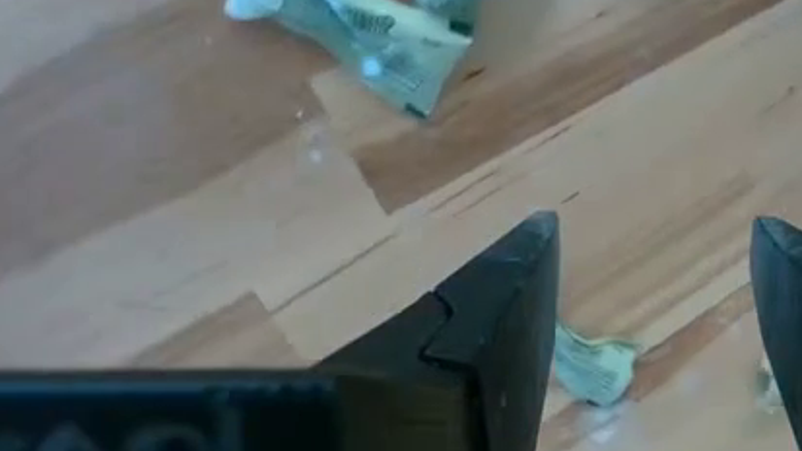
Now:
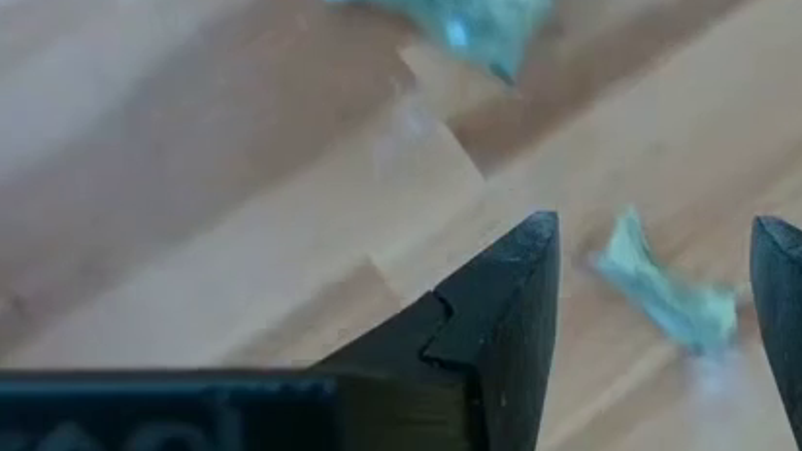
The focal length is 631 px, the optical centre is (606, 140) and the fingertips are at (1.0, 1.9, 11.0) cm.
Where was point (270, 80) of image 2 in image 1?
[165, 95]
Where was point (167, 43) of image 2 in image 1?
[53, 47]
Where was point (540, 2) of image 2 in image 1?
[460, 43]
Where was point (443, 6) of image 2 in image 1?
[359, 38]
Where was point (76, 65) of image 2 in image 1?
out of view
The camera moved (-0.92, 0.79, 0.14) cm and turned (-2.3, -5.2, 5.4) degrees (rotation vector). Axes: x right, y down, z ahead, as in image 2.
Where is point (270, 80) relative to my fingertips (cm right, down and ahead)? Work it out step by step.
Same point in image 1: (165, 95)
Lens distortion: small
Without the rotation = (165, 95) rotated by (2.3, 5.2, -5.4) degrees = (241, 110)
Shift in y = 110 - 80 = 30 px
Pixels from centre = 110 - 140 = -30 px
Depth = (focal length * move down - pixels from centre * move ahead) / shift = (631 * 0.79 - (-30) * 0.14) / 30 = (498.49 - (-4.2)) / 30 = 502.69 / 30 = 16.8 cm
Right of the camera = (x - centre x) * depth / focal length = (270 - 606) * 16.8 / 631 = -8.9 cm
Down from the camera = (y - centre y) * depth / focal length = (80 - 140) * 16.8 / 631 = -1.6 cm
From the fingertips = (right, down, depth) - fingertips = (-8.9, -1.6, 16.8) - (1.0, 1.9, 11.0) = (-9.9, -3.5, 5.8) cm
Between the fingers? no
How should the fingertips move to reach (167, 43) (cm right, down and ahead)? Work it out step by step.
Same point in image 1: (53, 47)
Lens distortion: small
Without the rotation = (53, 47) rotated by (2.3, 5.2, -5.4) degrees = (138, 75)
Shift in y = 75 - 43 = 32 px
Pixels from centre = 75 - 140 = -65 px
Depth = (focal length * move down - pixels from centre * move ahead) / shift = (631 * 0.79 - (-65) * 0.14) / 32 = (498.49 - (-9.1)) / 32 = 507.59 / 32 = 15.9 cm
Right of the camera = (x - centre x) * depth / focal length = (167 - 606) * 15.9 / 631 = -11.1 cm
Down from the camera = (y - centre y) * depth / focal length = (43 - 140) * 15.9 / 631 = -2.4 cm
From the fingertips = (right, down, depth) - fingertips = (-11.1, -2.4, 15.9) - (1.0, 1.9, 11.0) = (-12.1, -4.3, 4.9) cm
Between the fingers? no
